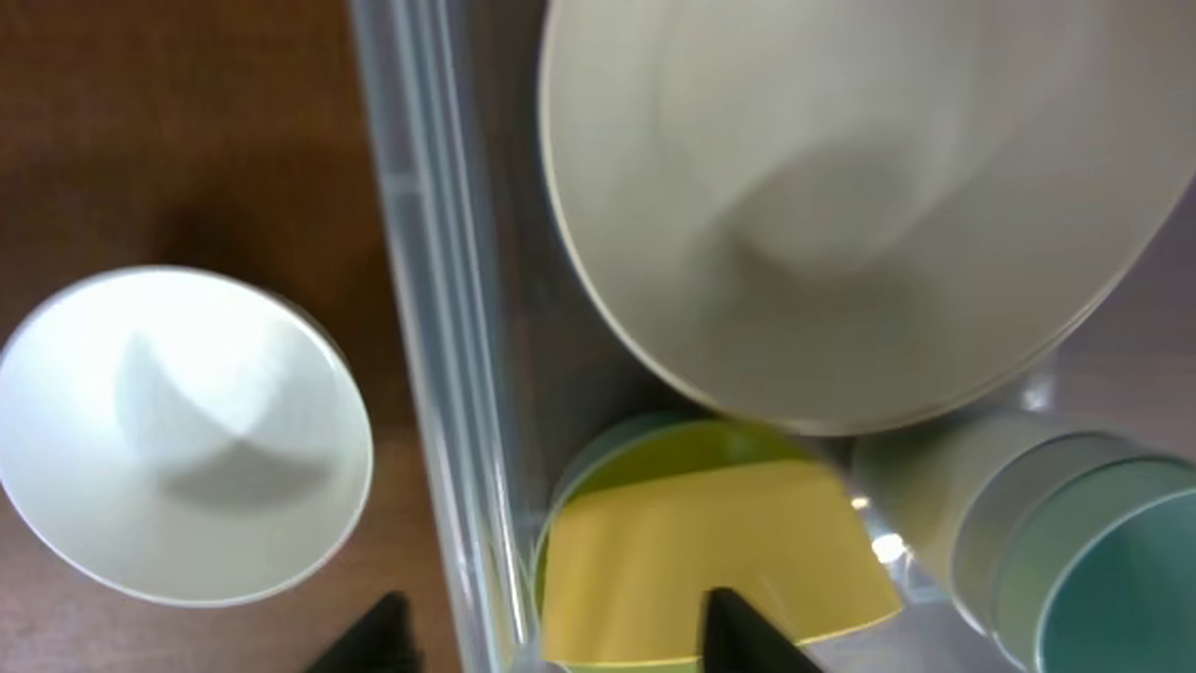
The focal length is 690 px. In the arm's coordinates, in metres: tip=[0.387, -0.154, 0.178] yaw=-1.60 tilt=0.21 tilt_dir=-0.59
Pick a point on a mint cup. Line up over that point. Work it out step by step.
Mint cup: at (1116, 591)
Where the gripper would land: (511, 340)
Gap right in the image ≈ 0.193 m
Gap up in the image ≈ -0.066 m
Image right, in the arm's axes = (cos(yaw), sin(yaw)) = (cos(-1.60), sin(-1.60)) = (-0.029, -1.000)
Image up, in the arm's axes = (-sin(yaw), cos(yaw)) = (1.000, -0.029)
Move = gap right · image right + gap up · image up = 0.193 · (-0.029, -1.000) + (-0.066) · (1.000, -0.029) = (-0.072, -0.191) m
Target = tip + move = (0.387, -0.154) + (-0.072, -0.191) = (0.315, -0.345) m
Length of the move = √((-0.072)² + (-0.191)²) = 0.204 m
Lined up before the move (within 0.02 m)? 0.204 ≥ 0.02, so no
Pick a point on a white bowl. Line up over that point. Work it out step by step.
White bowl: at (866, 178)
Where the gripper would land: (511, 340)
Gap right in the image ≈ 0.128 m
Gap up in the image ≈ 0.063 m
Image right, in the arm's axes = (cos(yaw), sin(yaw)) = (cos(-1.60), sin(-1.60)) = (-0.029, -1.000)
Image up, in the arm's axes = (-sin(yaw), cos(yaw)) = (1.000, -0.029)
Move = gap right · image right + gap up · image up = 0.128 · (-0.029, -1.000) + 0.063 · (1.000, -0.029) = (0.059, -0.130) m
Target = tip + move = (0.387, -0.154) + (0.059, -0.130) = (0.446, -0.284) m
Length of the move = √(0.059² + (-0.130)²) = 0.143 m
Lined up before the move (within 0.02 m)? 0.143 ≥ 0.02, so no
